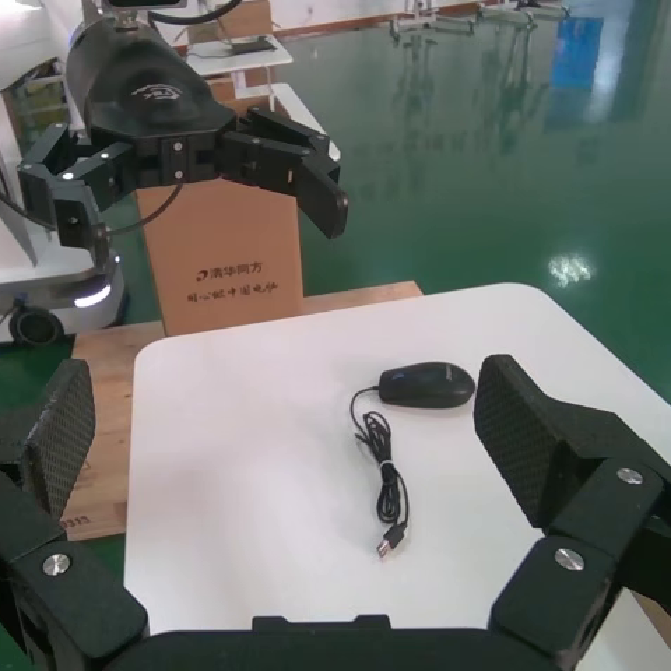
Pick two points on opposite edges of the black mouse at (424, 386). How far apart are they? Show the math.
True size ≈ 5.2 cm
Opposite edges: (424, 362), (424, 408)
Apparent size = 408 - 362 = 46 px
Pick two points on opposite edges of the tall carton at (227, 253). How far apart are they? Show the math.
True size ≈ 38.3 cm
Opposite edges: (150, 266), (300, 241)
Apparent size = sqrt((300 - 150)^2 + (266 - 241)^2) = 152 px
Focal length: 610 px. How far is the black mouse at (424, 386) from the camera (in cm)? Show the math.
Distance = focal length * true size / apparent size = 610 * 5.2 / 46 = 69.0 cm
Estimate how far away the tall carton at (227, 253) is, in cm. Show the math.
Distance = focal length * true size / apparent size = 610 * 38.3 / 152 = 153.7 cm
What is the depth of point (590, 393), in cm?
68.6
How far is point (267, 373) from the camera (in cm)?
74.9
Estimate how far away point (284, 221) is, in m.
1.503
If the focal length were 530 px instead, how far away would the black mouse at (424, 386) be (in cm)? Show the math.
Distance = focal length * true size / apparent size = 530 * 5.2 / 46 = 59.9 cm
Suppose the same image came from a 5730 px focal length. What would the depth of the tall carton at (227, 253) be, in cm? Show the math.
Distance = focal length * true size / apparent size = 5730 * 38.3 / 152 = 1443.8 cm
